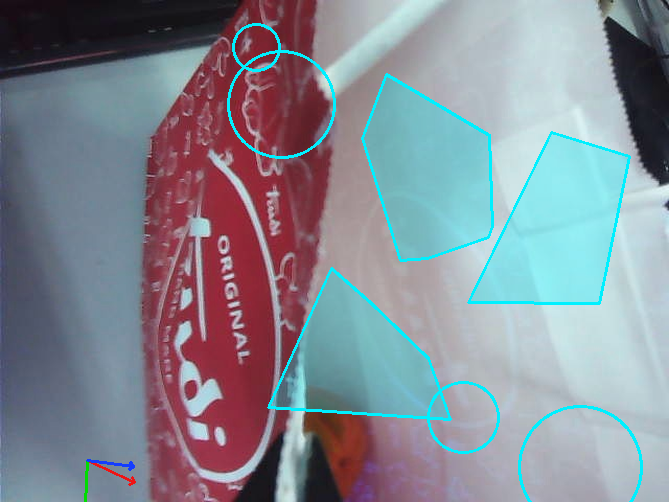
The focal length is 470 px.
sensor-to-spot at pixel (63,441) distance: 29.0 centimetres
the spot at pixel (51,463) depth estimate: 28.6 centimetres
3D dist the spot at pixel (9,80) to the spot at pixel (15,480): 25.0 centimetres
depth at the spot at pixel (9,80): 30.9 centimetres
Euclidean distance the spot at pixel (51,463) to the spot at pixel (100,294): 10.5 centimetres
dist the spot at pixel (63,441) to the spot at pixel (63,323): 7.2 centimetres
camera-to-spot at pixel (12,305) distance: 29.1 centimetres
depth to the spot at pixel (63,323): 30.0 centimetres
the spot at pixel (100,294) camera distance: 31.1 centimetres
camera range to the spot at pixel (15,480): 27.7 centimetres
